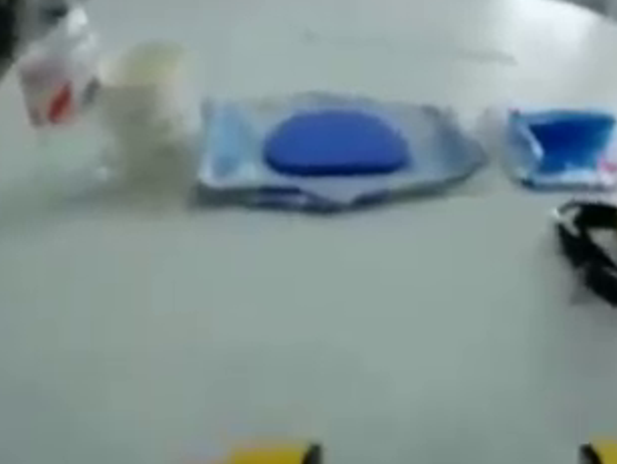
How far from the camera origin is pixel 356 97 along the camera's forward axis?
0.361m

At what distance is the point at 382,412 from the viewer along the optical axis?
0.615ft

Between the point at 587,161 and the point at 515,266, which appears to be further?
the point at 587,161

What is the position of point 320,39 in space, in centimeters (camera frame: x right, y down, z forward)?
(0.1, -24.0, 50.0)

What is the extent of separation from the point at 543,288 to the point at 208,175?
231 millimetres

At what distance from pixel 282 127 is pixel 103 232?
153 mm

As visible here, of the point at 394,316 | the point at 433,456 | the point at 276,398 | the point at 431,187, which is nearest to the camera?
the point at 433,456

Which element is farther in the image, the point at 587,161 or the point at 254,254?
the point at 587,161

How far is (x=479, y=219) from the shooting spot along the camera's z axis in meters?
0.283

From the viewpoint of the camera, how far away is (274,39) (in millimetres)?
492

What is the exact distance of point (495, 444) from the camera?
0.172 meters

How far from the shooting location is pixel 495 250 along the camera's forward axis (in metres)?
0.263

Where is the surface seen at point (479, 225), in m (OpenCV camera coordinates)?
(0.117, -0.005, 0.278)

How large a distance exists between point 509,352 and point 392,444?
0.087 meters

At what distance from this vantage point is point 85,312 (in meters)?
0.224

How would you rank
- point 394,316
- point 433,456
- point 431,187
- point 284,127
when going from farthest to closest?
point 284,127
point 431,187
point 394,316
point 433,456

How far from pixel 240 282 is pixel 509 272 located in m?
0.168

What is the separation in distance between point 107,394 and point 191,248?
0.102m

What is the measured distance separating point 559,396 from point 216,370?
0.599 ft

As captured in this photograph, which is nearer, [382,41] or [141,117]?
[141,117]

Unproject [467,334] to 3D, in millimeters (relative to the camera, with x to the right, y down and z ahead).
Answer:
(86, 56, 218)

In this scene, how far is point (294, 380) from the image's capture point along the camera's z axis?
0.657 ft

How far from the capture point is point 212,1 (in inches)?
24.07
